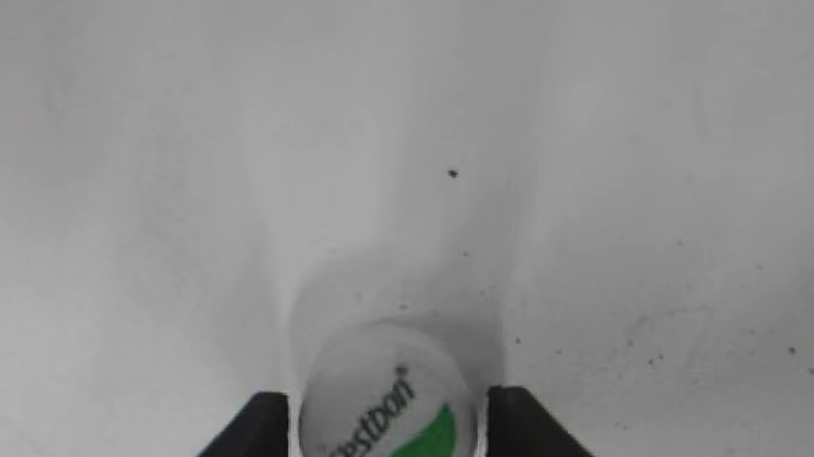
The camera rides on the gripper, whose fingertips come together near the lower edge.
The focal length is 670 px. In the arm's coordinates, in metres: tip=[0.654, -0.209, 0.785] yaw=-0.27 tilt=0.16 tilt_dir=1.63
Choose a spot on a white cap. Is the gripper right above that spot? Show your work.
White cap: at (389, 437)
Going straight down, the gripper lands at: (389, 440)
Offset right in the image ≈ 0.000 m
Offset up in the image ≈ 0.006 m
Image right, in the arm's axes = (cos(yaw), sin(yaw)) = (cos(-0.27), sin(-0.27)) = (0.964, -0.267)
Image up, in the arm's axes = (-sin(yaw), cos(yaw)) = (0.267, 0.964)
Move = offset right × image right + offset up × image up = 0.000 × (0.964, -0.267) + 0.006 × (0.267, 0.964) = (0.002, 0.006) m
Goal = tip + move = (0.654, -0.209) + (0.002, 0.006) = (0.656, -0.203) m
Distance to move = √(0.002² + 0.006²) = 0.006 m
Lined up (within 0.02 m)? 0.006 < 0.02, so yes
